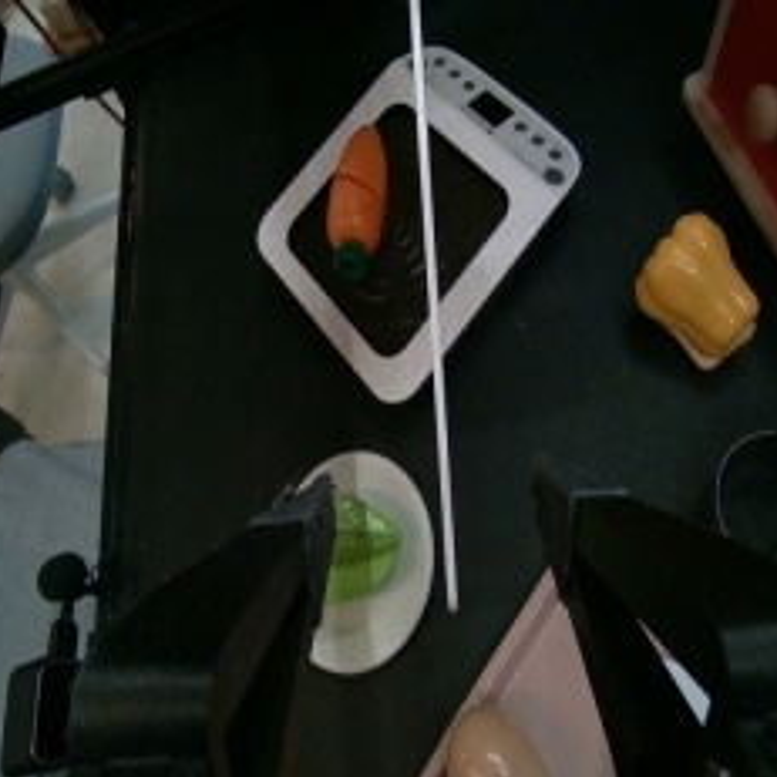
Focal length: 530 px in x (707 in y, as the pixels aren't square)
[request] Teleop here, how wide is the carrot so I can set the jaws in cm?
[reply] 3.1 cm.
[request] depth from camera for the carrot
Measure in cm.
[reply] 29.8 cm.
